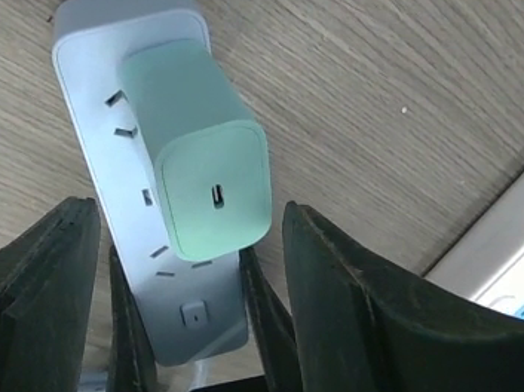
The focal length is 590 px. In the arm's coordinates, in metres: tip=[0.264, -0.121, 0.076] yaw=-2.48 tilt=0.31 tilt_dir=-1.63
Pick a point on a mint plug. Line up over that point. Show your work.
Mint plug: at (198, 156)
Where the gripper would land: (188, 215)
Offset right in the picture ~ 0.002 m
Offset up in the picture ~ 0.020 m
Picture right, in the arm's axes = (cos(yaw), sin(yaw)) = (cos(-2.48), sin(-2.48)) = (-0.789, -0.614)
Picture up, in the arm's axes = (-sin(yaw), cos(yaw)) = (0.614, -0.789)
Move = offset right * picture right + offset up * picture up = 0.002 * (-0.789, -0.614) + 0.020 * (0.614, -0.789) = (0.011, -0.017) m
New position = tip + move = (0.264, -0.121) + (0.011, -0.017) = (0.275, -0.138) m
Distance to move = sqrt(0.011**2 + (-0.017)**2) = 0.02025 m
Lined up before the move (within 0.02 m)? 0.02025 >= 0.02, so no
